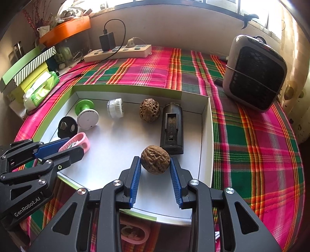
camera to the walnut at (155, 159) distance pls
The depth is 0.11 m.
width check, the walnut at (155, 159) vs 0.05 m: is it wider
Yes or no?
no
